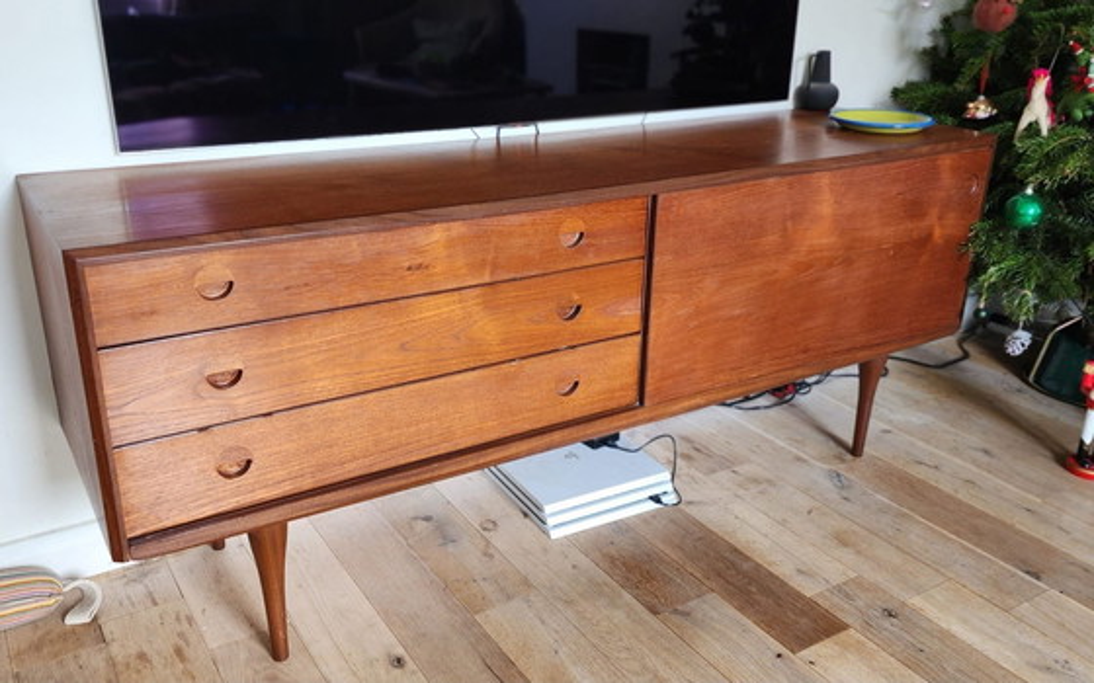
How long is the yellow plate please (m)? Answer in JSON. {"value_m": 0.21}
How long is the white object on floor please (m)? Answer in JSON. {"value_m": 0.34}
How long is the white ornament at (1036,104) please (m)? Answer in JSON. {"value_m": 0.16}
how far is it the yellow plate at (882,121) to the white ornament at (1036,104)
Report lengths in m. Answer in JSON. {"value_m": 0.39}
